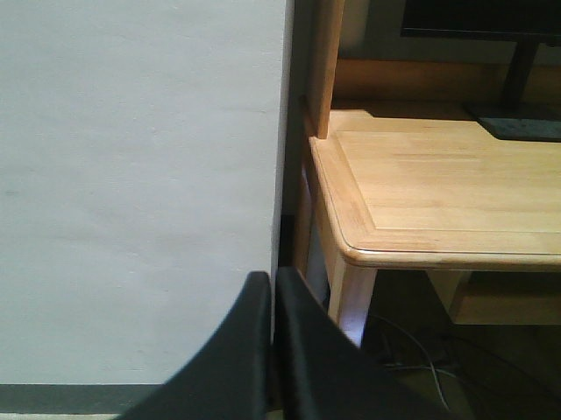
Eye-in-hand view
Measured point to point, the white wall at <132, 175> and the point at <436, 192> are 480mm apart.
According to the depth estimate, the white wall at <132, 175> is 734mm from the camera.
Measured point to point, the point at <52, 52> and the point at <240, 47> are 269mm apart.
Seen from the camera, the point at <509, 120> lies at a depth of 807mm.
